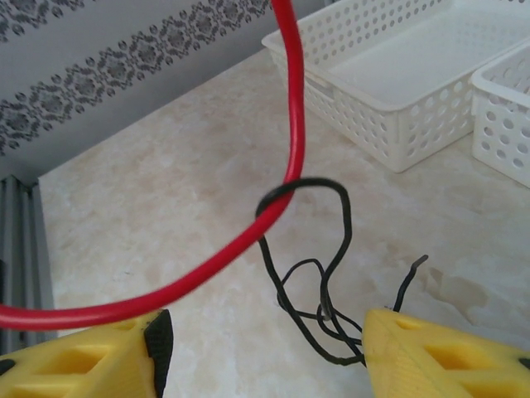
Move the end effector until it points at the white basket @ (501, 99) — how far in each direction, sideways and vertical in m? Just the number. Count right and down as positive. +0.168, -0.039
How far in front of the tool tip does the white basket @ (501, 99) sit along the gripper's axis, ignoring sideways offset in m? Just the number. 0.169
